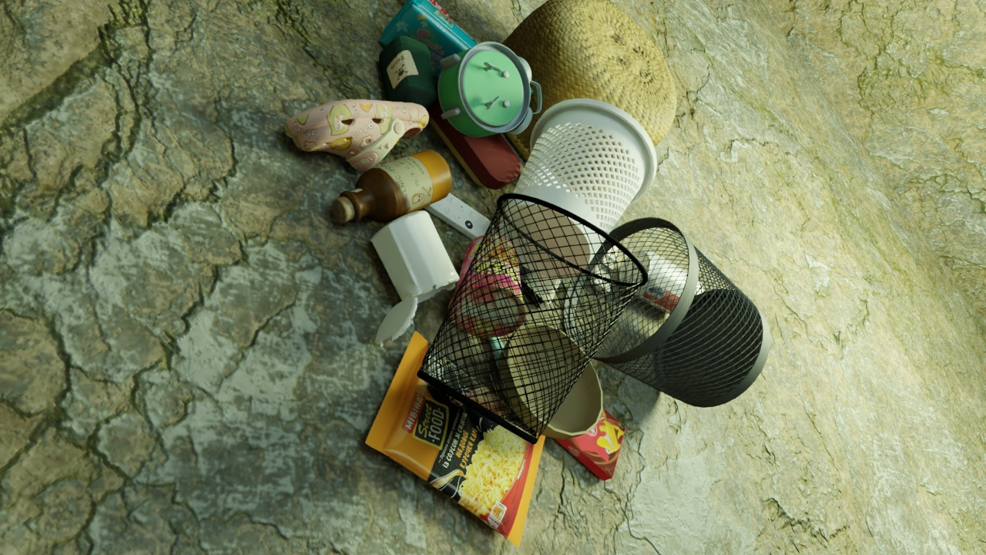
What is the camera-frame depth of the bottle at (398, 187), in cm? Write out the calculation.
Opposite edges: (331, 215), (449, 169)
Actual size parallel to the image plane ≈ 15.7 cm
Apparent size = √((449 - 331)² + (215 - 169)²) = 127 px
Focal length ≈ 710 px
Depth = focal length × actual size / apparent size = 710 × 15.7 / 127 = 87.8 cm
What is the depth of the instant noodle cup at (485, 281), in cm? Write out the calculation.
Opposite edges: (489, 234), (489, 338)
Actual size parallel to the image plane ≈ 13.4 cm
Apparent size = 338 - 234 = 104 px
Depth = focal length × actual size / apparent size = 710 × 13.4 / 104 = 91.5 cm
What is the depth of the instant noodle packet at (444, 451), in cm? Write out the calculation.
Opposite edges: (414, 333), (517, 544)
Actual size parallel to the image plane ≈ 27.1 cm
Apparent size = √((517 - 414)² + (544 - 333)²) = 235 px
Depth = focal length × actual size / apparent size = 710 × 27.1 / 235 = 81.9 cm
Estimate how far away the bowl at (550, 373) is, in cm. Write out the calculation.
Opposite edges: (549, 326), (549, 436)
Actual size parallel to the image plane ≈ 13.8 cm
Apparent size = 436 - 326 = 110 px
Depth = focal length × actual size / apparent size = 710 × 13.8 / 110 = 89.1 cm
